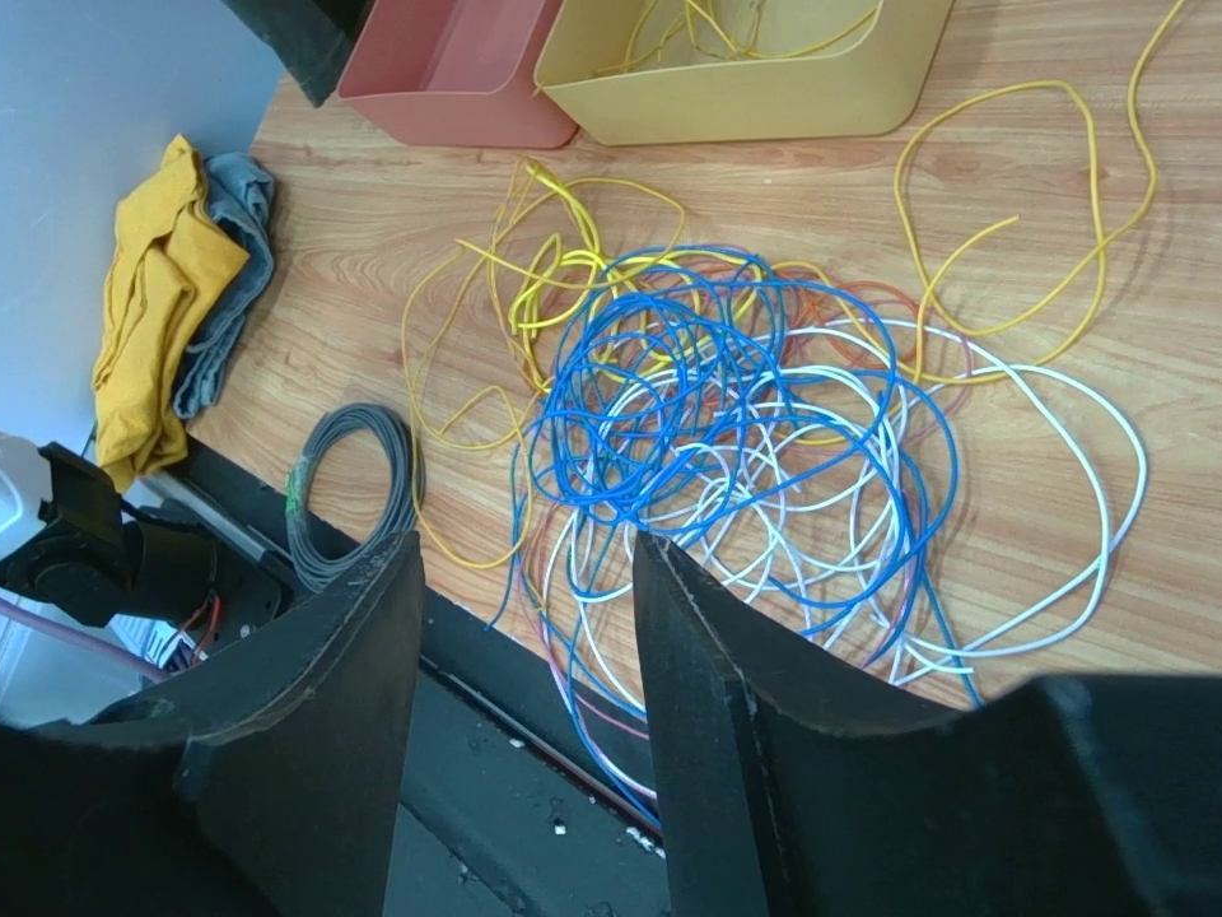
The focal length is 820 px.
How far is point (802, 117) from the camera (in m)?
0.361
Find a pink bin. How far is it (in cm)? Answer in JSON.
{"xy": [449, 61], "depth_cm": 59.0}
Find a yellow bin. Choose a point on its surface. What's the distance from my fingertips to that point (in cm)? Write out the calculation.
Where the fingertips would meet: at (523, 550), depth ≈ 14.9 cm
Yellow bin: at (845, 91), depth ≈ 33.2 cm
Ahead = object depth - fingertip depth = 33.2 - 14.9 = 18.3 cm
Right of the fingertips ≈ 13.0 cm
Down from the fingertips ≈ -16.5 cm
Straight-line distance = √(ahead² + right² + down²) = √(18.3² + 13.0² + (-16.5)²) = 27.9 cm
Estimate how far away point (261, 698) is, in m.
0.077
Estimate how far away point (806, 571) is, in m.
0.320
